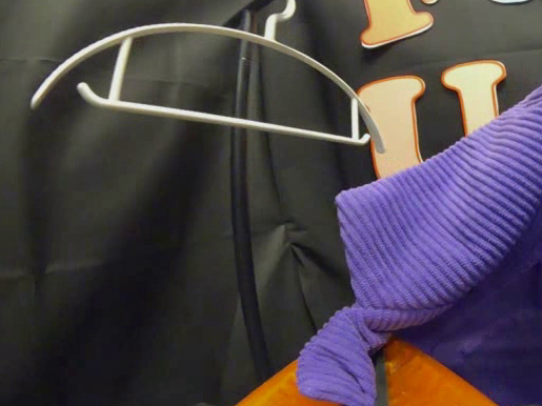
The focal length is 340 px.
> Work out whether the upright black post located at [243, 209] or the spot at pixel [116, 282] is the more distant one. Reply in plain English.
The farther one is the spot at pixel [116, 282].
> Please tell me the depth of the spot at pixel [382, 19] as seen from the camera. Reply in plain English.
The camera is 25.3 inches from the spot at pixel [382, 19].
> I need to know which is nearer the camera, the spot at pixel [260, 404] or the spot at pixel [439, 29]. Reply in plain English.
The closer one is the spot at pixel [260, 404].
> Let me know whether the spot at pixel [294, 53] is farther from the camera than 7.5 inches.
yes
